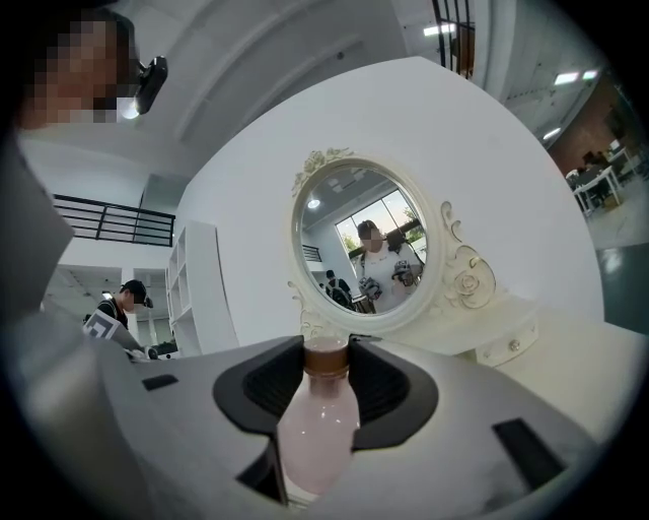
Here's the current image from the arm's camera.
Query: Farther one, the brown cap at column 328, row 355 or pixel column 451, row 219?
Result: pixel column 451, row 219
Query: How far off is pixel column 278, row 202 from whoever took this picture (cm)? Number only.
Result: 73.2
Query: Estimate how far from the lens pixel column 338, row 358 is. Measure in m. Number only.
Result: 0.092
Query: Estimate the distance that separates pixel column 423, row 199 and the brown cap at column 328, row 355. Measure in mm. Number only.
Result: 463
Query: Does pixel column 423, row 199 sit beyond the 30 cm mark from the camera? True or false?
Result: True
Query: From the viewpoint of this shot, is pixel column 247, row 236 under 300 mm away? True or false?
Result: False
